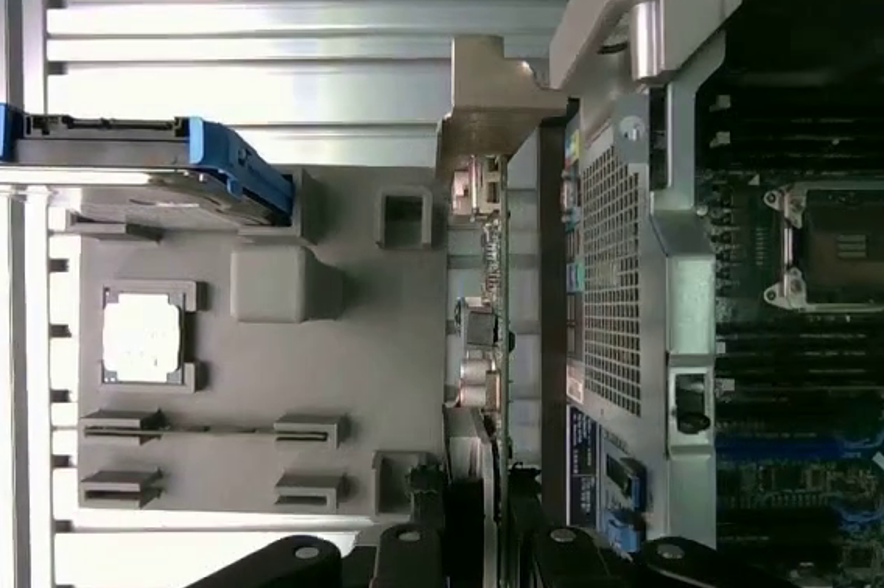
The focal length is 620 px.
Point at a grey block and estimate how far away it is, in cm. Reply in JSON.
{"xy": [280, 287], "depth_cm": 22.6}
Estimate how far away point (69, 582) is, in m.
0.38
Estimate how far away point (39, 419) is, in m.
0.37
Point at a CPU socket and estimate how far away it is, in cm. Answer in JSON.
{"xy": [852, 234], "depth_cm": 35.1}
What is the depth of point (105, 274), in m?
0.36
